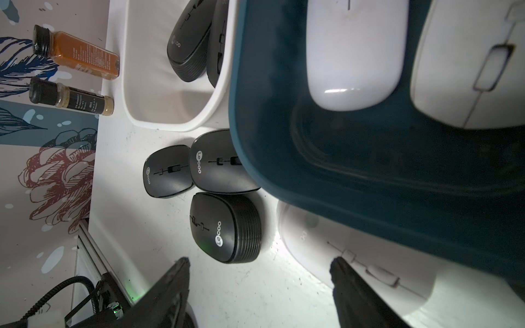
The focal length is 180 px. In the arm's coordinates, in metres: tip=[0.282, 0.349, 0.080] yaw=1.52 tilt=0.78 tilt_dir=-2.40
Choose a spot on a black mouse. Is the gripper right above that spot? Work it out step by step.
Black mouse: at (219, 174)
Spot straight below the gripper: (293, 244)
Offset right in the picture ≈ -0.073 m
Offset up in the picture ≈ 0.043 m
Picture right, in the arm's axes = (cos(yaw), sin(yaw)) = (cos(1.52), sin(1.52)) = (0.051, 0.999)
Picture up, in the arm's axes = (-sin(yaw), cos(yaw)) = (-0.999, 0.051)
Move = offset right × picture right + offset up × picture up = -0.073 × (0.051, 0.999) + 0.043 × (-0.999, 0.051) = (-0.047, -0.071) m
Target = tip + move = (0.282, 0.349) + (-0.047, -0.071) = (0.235, 0.278) m
Distance to move = √((-0.047)² + (-0.071)²) = 0.085 m
Lined up (within 0.02 m)? 0.085 ≥ 0.02, so no
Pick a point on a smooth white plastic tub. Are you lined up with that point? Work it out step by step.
Smooth white plastic tub: at (170, 104)
Spot straight below the gripper: (293, 244)
Offset right in the picture ≈ -0.167 m
Offset up in the picture ≈ 0.125 m
Picture right, in the arm's axes = (cos(yaw), sin(yaw)) = (cos(1.52), sin(1.52)) = (0.051, 0.999)
Picture up, in the arm's axes = (-sin(yaw), cos(yaw)) = (-0.999, 0.051)
Move = offset right × picture right + offset up × picture up = -0.167 × (0.051, 0.999) + 0.125 × (-0.999, 0.051) = (-0.133, -0.160) m
Target = tip + move = (0.282, 0.349) + (-0.133, -0.160) = (0.149, 0.189) m
Distance to move = √((-0.133)² + (-0.160)²) = 0.208 m
Lined up (within 0.02 m)? 0.208 ≥ 0.02, so no
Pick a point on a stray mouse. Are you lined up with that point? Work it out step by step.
Stray mouse: at (225, 220)
Spot straight below the gripper: (293, 244)
Offset right in the picture ≈ -0.064 m
Offset up in the picture ≈ 0.007 m
Picture right, in the arm's axes = (cos(yaw), sin(yaw)) = (cos(1.52), sin(1.52)) = (0.051, 0.999)
Picture up, in the arm's axes = (-sin(yaw), cos(yaw)) = (-0.999, 0.051)
Move = offset right × picture right + offset up × picture up = -0.064 × (0.051, 0.999) + 0.007 × (-0.999, 0.051) = (-0.010, -0.064) m
Target = tip + move = (0.282, 0.349) + (-0.010, -0.064) = (0.272, 0.285) m
Distance to move = √((-0.010)² + (-0.064)²) = 0.065 m
Lined up (within 0.02 m)? 0.065 ≥ 0.02, so no
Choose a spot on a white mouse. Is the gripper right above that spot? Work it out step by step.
White mouse: at (356, 31)
Spot straight below the gripper: (293, 244)
Offset right in the picture ≈ 0.041 m
Offset up in the picture ≈ 0.123 m
Picture right, in the arm's axes = (cos(yaw), sin(yaw)) = (cos(1.52), sin(1.52)) = (0.051, 0.999)
Picture up, in the arm's axes = (-sin(yaw), cos(yaw)) = (-0.999, 0.051)
Move = offset right × picture right + offset up × picture up = 0.041 × (0.051, 0.999) + 0.123 × (-0.999, 0.051) = (-0.121, 0.047) m
Target = tip + move = (0.282, 0.349) + (-0.121, 0.047) = (0.161, 0.396) m
Distance to move = √((-0.121)² + 0.047²) = 0.130 m
Lined up (within 0.02 m)? 0.130 ≥ 0.02, so no
